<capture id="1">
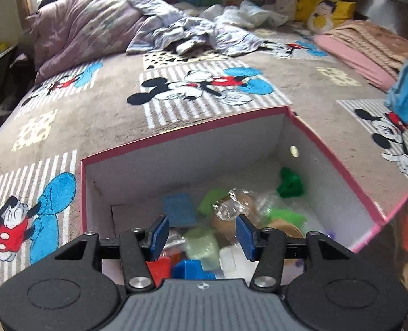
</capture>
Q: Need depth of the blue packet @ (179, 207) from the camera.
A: 27.0 centimeters
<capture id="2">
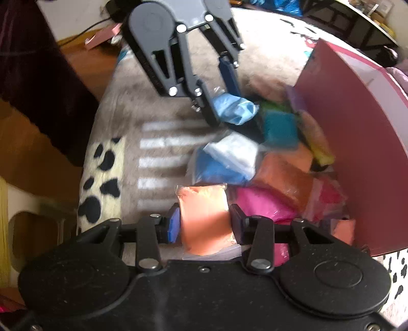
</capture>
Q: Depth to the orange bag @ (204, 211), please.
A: 13.3 centimeters
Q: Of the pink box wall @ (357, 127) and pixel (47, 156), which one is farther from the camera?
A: Pixel (47, 156)
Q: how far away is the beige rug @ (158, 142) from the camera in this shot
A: 20.1 centimeters
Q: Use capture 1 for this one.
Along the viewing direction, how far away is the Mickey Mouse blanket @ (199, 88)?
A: 51.0 centimeters
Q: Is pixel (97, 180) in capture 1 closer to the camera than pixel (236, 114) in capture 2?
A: No
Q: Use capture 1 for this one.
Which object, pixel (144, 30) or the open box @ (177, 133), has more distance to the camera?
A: Pixel (144, 30)
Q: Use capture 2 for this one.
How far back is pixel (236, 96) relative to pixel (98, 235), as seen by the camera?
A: 13.0 centimeters
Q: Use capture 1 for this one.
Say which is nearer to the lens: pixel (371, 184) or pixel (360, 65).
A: Pixel (371, 184)
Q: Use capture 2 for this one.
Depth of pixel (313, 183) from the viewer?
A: 17.1 centimeters
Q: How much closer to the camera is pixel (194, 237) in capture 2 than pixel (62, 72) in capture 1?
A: 57.1 centimeters
